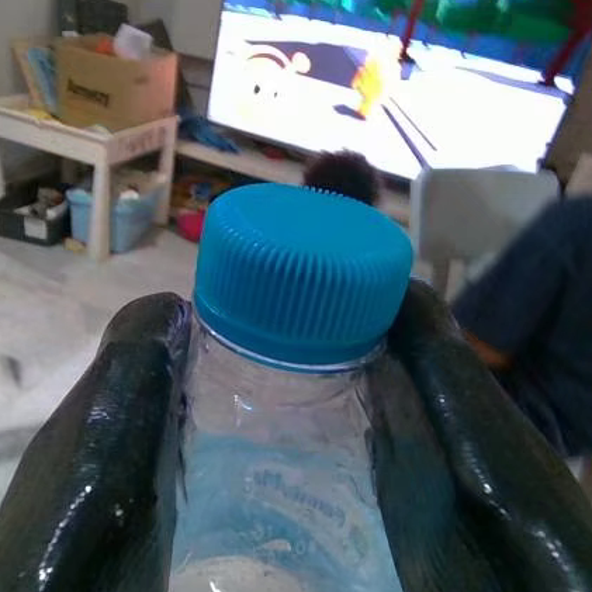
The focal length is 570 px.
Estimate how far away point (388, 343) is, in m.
0.08
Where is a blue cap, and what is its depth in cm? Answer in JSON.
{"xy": [304, 270], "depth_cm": 6.7}
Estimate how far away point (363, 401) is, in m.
0.08
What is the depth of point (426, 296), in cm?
8.6
